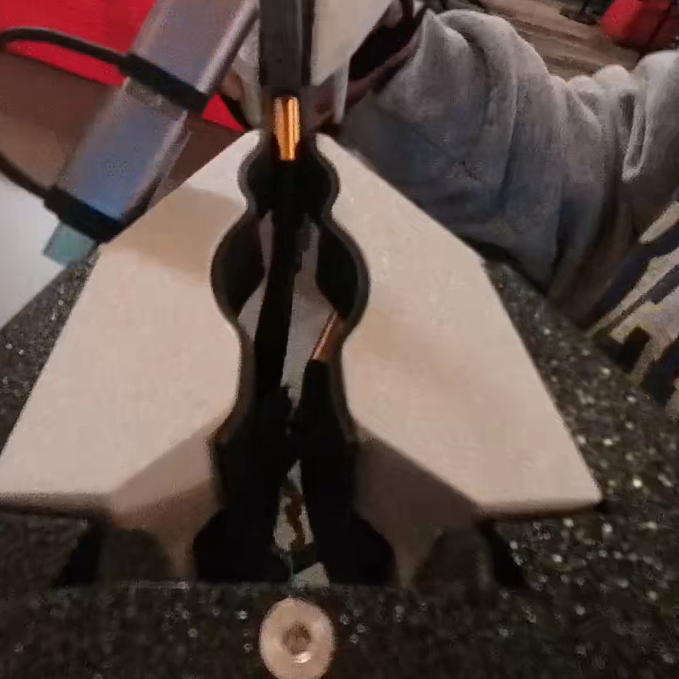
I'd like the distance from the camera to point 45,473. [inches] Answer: 2.7 inches from the camera.
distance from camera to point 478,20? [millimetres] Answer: Around 315 millimetres.
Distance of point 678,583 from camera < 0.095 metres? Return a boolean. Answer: true
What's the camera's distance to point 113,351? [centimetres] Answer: 8.0 centimetres or so.
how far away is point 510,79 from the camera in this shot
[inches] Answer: It's roughly 12.6 inches from the lens.
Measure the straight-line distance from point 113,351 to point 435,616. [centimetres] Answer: Estimated: 4.7 centimetres.
